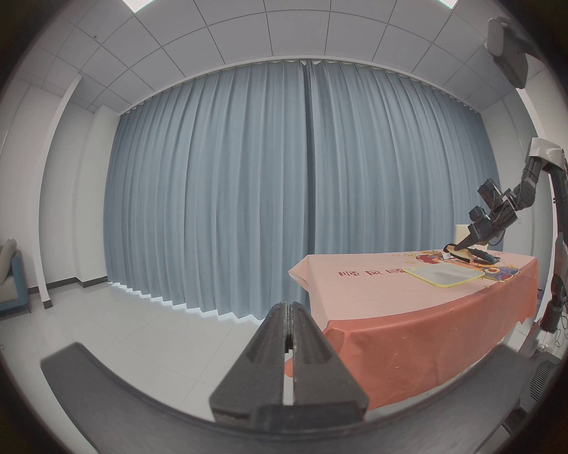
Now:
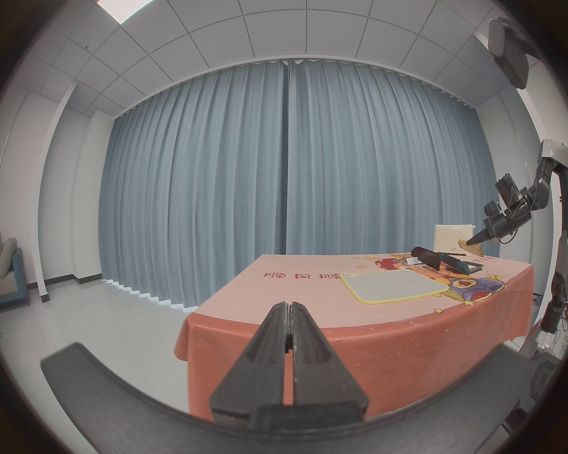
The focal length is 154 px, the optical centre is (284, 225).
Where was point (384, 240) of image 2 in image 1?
[404, 239]
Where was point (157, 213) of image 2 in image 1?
[172, 213]
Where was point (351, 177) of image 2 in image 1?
[373, 179]
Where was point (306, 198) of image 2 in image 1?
[332, 198]
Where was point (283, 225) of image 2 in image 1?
[310, 225]
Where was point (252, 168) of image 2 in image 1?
[278, 168]
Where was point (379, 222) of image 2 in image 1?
[399, 221]
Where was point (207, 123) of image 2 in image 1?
[226, 120]
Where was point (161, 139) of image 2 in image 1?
[175, 136]
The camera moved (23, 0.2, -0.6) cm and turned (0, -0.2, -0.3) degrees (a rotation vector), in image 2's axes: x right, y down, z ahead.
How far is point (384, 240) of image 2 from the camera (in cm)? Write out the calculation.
Same point in image 1: (404, 239)
Lens distortion: too large to triangulate
Estimated depth ≈ 118.3 cm
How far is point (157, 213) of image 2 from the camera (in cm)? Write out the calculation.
Same point in image 1: (172, 213)
Lens distortion: too large to triangulate
Estimated depth ≈ 137.9 cm
